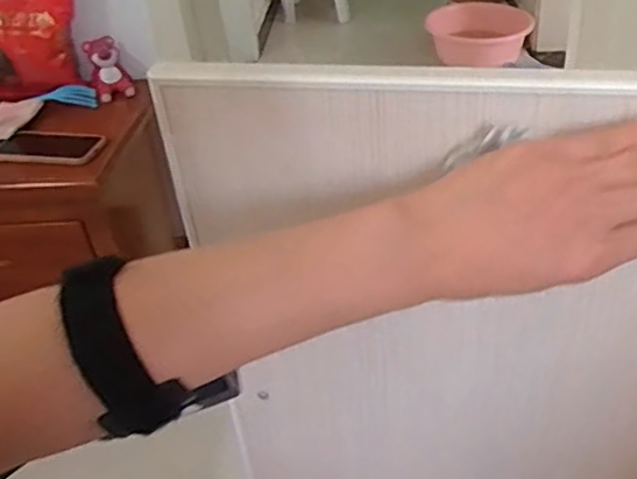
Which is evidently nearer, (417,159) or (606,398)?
(417,159)

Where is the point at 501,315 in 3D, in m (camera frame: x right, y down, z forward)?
(0.110, 0.045, 0.402)

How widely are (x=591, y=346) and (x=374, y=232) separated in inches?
7.71

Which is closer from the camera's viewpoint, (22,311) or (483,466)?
(22,311)

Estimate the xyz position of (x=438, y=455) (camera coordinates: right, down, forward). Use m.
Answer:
(0.092, 0.163, 0.523)

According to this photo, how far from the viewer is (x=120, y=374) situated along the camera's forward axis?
28.8cm

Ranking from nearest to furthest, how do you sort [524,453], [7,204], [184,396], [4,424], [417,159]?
[4,424], [184,396], [417,159], [524,453], [7,204]

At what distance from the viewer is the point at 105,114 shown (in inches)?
50.23

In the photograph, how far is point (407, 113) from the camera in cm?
33.7

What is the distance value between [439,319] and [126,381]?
19.2cm

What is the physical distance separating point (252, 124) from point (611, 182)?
7.15 inches

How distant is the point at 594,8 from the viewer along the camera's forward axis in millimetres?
1127

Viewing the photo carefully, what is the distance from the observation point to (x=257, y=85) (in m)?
0.340

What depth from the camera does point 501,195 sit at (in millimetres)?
294

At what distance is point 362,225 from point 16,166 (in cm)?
94.2

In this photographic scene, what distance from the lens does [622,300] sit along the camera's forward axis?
15.08 inches

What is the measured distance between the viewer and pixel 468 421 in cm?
48.4

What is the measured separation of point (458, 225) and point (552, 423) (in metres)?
0.236

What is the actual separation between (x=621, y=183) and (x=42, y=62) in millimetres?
1202

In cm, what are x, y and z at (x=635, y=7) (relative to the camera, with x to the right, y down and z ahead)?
(49.2, -36.0, 98.4)

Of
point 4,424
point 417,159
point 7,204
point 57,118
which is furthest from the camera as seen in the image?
point 57,118

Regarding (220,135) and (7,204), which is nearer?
(220,135)

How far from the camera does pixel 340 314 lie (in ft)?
1.016
